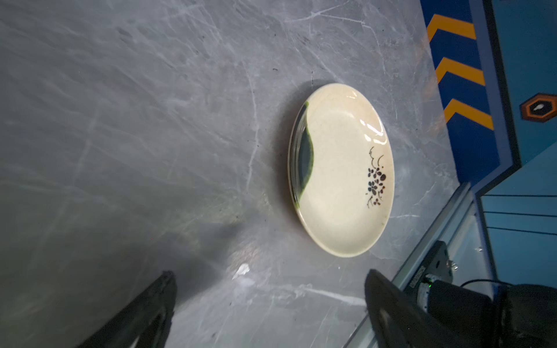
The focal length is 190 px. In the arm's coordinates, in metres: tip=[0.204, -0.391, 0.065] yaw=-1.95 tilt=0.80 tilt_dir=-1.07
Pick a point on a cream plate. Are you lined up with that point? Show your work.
Cream plate: pixel (341, 168)
Spot straight below the gripper: (229, 256)
Gap right in the picture ≈ 0.118 m
Gap up in the picture ≈ 0.065 m
Picture right, in the arm's axes = (cos(yaw), sin(yaw)) = (cos(-1.95), sin(-1.95)) = (-0.370, -0.929)
Picture up, in the arm's axes = (-sin(yaw), cos(yaw)) = (0.929, -0.370)
Move = gap right × picture right + gap up × picture up = 0.118 × (-0.370, -0.929) + 0.065 × (0.929, -0.370) = (0.017, -0.134) m
Target = tip + move = (0.204, -0.391) + (0.017, -0.134) = (0.221, -0.525) m
Distance to move = √(0.017² + (-0.134)²) = 0.135 m
Lined up (within 0.02 m)? 0.135 ≥ 0.02, so no
